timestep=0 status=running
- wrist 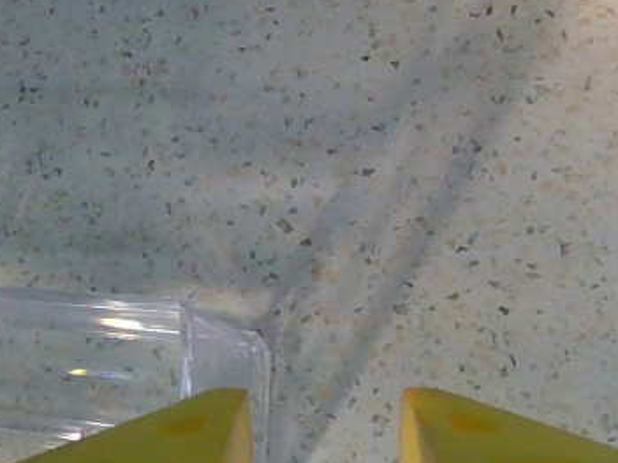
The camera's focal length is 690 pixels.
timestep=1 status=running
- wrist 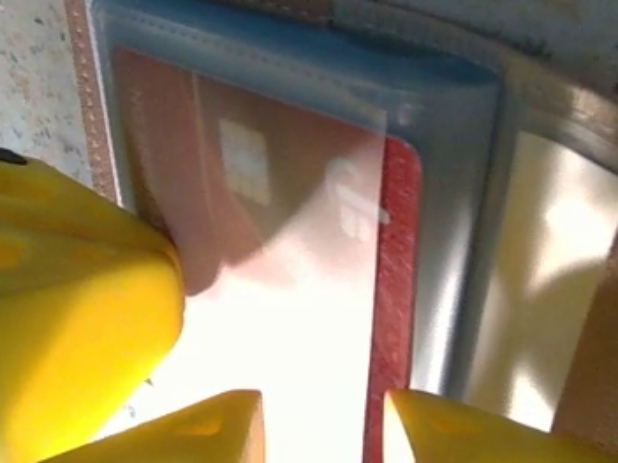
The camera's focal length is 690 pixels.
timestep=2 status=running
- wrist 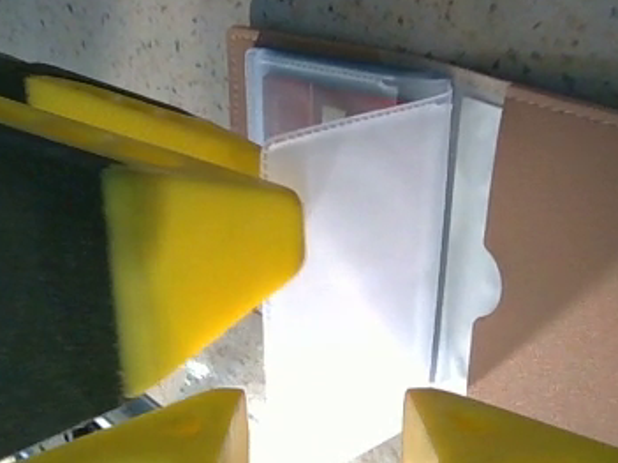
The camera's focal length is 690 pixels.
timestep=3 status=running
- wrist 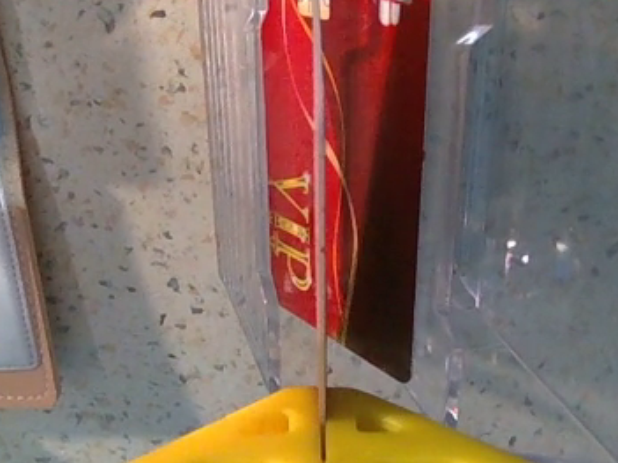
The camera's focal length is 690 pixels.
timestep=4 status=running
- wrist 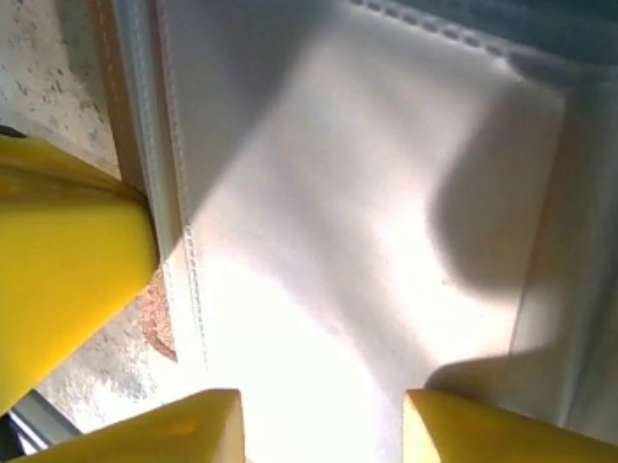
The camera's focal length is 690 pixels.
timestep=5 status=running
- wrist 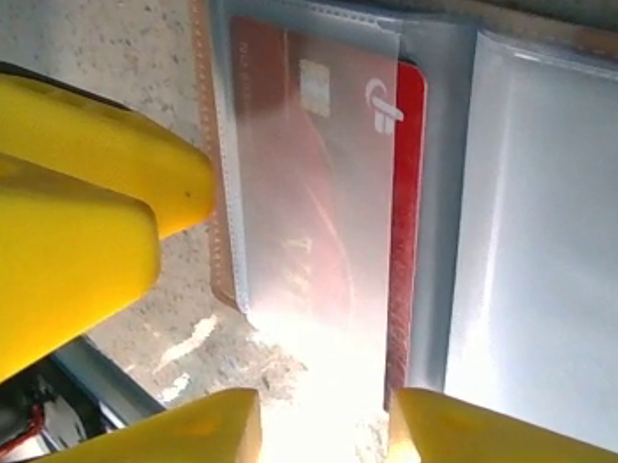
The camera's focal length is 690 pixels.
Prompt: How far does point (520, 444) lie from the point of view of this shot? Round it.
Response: 7 cm

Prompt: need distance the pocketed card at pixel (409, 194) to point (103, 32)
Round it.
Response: 14 cm

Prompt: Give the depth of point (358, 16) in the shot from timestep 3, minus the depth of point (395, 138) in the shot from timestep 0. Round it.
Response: -8 cm

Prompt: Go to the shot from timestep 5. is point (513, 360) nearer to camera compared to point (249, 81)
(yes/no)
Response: Yes

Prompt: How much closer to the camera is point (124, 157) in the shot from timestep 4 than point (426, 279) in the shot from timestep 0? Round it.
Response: 7 cm

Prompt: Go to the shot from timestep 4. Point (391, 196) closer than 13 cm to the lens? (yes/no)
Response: Yes

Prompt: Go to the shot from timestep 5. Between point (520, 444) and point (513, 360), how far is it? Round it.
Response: 6 cm

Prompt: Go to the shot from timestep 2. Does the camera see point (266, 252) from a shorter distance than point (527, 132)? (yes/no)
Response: Yes

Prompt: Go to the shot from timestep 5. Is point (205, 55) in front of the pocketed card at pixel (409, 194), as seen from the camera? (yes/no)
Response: No

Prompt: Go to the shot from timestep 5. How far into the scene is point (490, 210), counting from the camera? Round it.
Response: 12 cm

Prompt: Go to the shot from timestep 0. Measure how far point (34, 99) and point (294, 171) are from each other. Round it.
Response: 9 cm

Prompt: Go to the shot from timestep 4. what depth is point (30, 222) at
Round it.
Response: 10 cm

